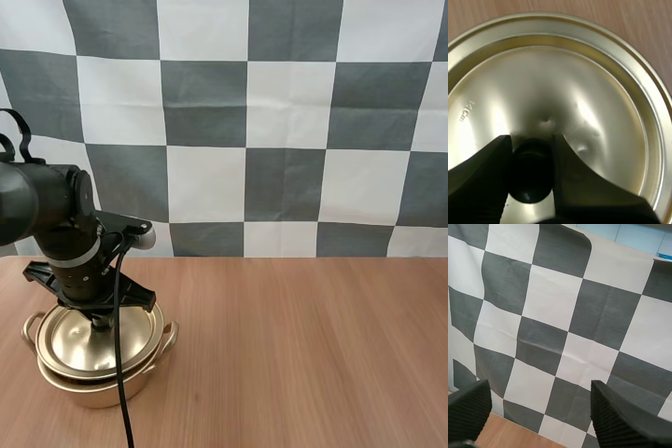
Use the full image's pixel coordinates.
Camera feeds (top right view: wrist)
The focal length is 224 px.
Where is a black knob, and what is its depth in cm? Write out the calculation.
Position in the image: (531, 175)
Opposite edges: (531, 138), (531, 203)
Span in pixels = 203 - 138 = 65 px
Actual span ~ 3.2 cm
Distance = focal length * actual span / span in pixels = 224 * 3.2 / 65 = 11.0 cm
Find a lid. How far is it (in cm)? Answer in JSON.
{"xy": [540, 97], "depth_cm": 14.4}
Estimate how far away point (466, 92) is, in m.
0.15
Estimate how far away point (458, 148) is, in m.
0.14
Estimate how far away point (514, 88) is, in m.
0.14
